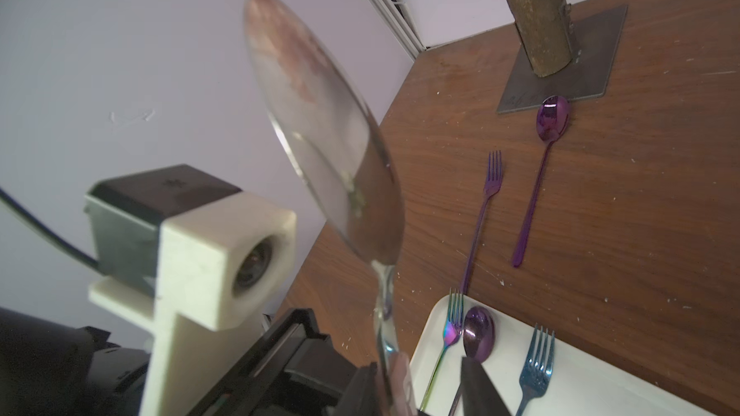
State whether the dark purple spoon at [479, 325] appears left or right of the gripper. My answer: right.
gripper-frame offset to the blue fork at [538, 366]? Move 0.114 m right, 0.134 m down and 0.109 m forward.
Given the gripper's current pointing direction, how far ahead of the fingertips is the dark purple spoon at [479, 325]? Around 0.147 m forward.
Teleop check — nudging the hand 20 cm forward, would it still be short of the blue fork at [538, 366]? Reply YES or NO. NO.
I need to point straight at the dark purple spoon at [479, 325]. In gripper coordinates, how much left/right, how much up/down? It's 0.070 m right and 0.127 m down.
